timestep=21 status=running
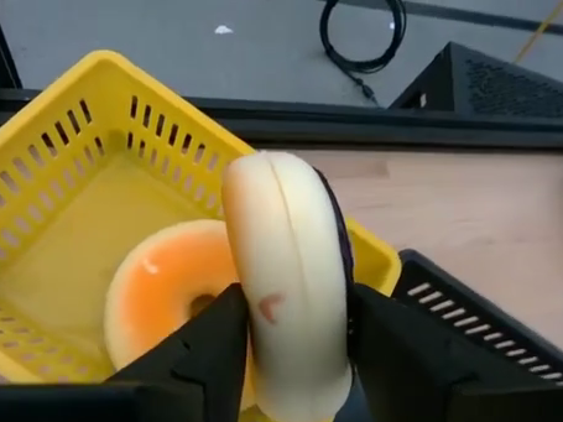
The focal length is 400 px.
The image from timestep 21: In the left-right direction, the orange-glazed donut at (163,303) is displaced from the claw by 5.0 cm to the left.
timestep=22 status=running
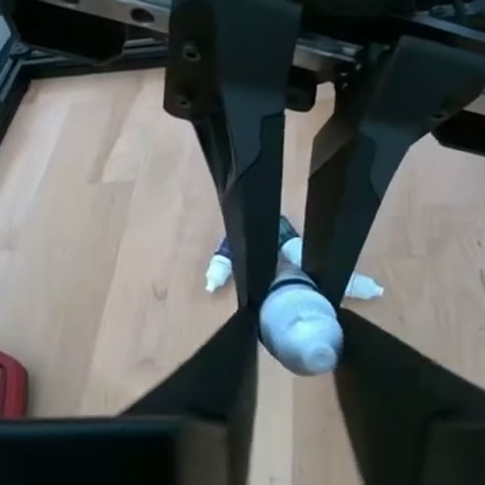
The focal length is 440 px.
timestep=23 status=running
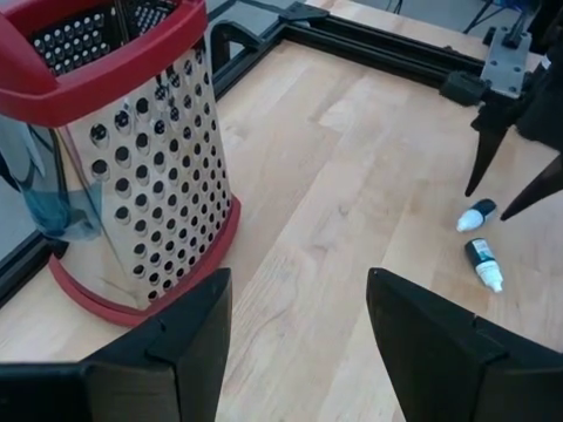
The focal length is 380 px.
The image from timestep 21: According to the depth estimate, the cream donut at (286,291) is 9.1 cm from the camera.
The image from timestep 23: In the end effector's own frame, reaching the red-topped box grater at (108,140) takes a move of 8.2 cm to the left, 2.8 cm up and 7.9 cm forward.
